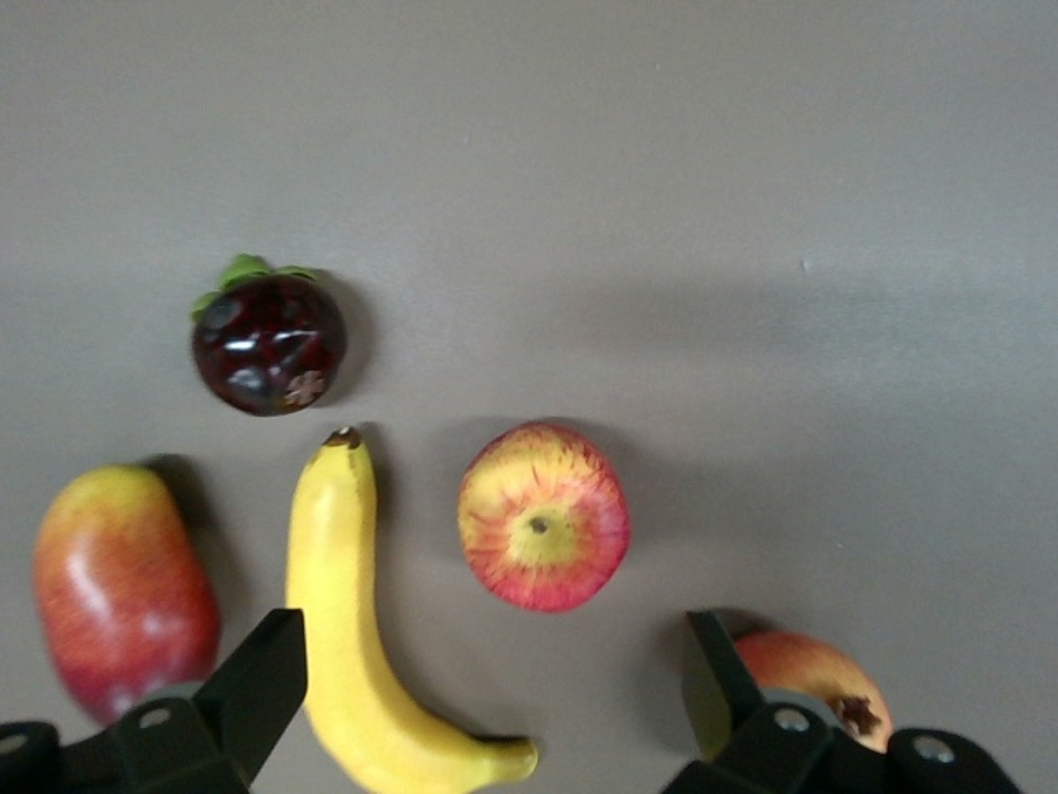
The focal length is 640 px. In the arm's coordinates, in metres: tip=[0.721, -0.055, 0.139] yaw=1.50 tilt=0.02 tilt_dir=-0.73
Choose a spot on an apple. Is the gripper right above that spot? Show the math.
Apple: at (546, 528)
Where the gripper would land: (509, 546)
Error right in the image ≈ 0.014 m
Error up in the image ≈ 0.006 m
Image right, in the arm's axes = (cos(yaw), sin(yaw)) = (cos(1.50), sin(1.50)) = (0.071, 0.997)
Image up, in the arm's axes = (-sin(yaw), cos(yaw)) = (-0.997, 0.071)
Move = error right · image right + error up · image up = 0.014 · (0.071, 0.997) + 0.006 · (-0.997, 0.071) = (-0.005, 0.014) m
New position = tip + move = (0.721, -0.055) + (-0.005, 0.014) = (0.716, -0.041) m
Length of the move = √((-0.005)² + 0.014²) = 0.015 m
Lined up (within 0.02 m)? 0.015 < 0.02, so yes
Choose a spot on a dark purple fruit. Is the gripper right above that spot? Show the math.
Dark purple fruit: at (270, 331)
Where the gripper would land: (509, 546)
Error right in the image ≈ -0.092 m
Error up in the image ≈ 0.083 m
Image right, in the arm's axes = (cos(yaw), sin(yaw)) = (cos(1.50), sin(1.50)) = (0.071, 0.997)
Image up, in the arm's axes = (-sin(yaw), cos(yaw)) = (-0.997, 0.071)
Move = error right · image right + error up · image up = -0.092 · (0.071, 0.997) + 0.083 · (-0.997, 0.071) = (-0.089, -0.086) m
New position = tip + move = (0.721, -0.055) + (-0.089, -0.086) = (0.632, -0.141) m
Length of the move = √((-0.089)² + (-0.086)²) = 0.124 m
Lined up (within 0.02 m)? 0.124 ≥ 0.02, so no
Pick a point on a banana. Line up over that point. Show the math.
Banana: at (390, 745)
Where the gripper would land: (509, 546)
Error right in the image ≈ -0.060 m
Error up in the image ≈ -0.104 m
Image right, in the arm's axes = (cos(yaw), sin(yaw)) = (cos(1.50), sin(1.50)) = (0.071, 0.997)
Image up, in the arm's axes = (-sin(yaw), cos(yaw)) = (-0.997, 0.071)
Move = error right · image right + error up · image up = -0.060 · (0.071, 0.997) + (-0.104) · (-0.997, 0.071) = (0.099, -0.067) m
New position = tip + move = (0.721, -0.055) + (0.099, -0.067) = (0.820, -0.122) m
Length of the move = √(0.099² + (-0.067)²) = 0.120 m
Lined up already (within 0.02 m)? 0.120 ≥ 0.02, so no
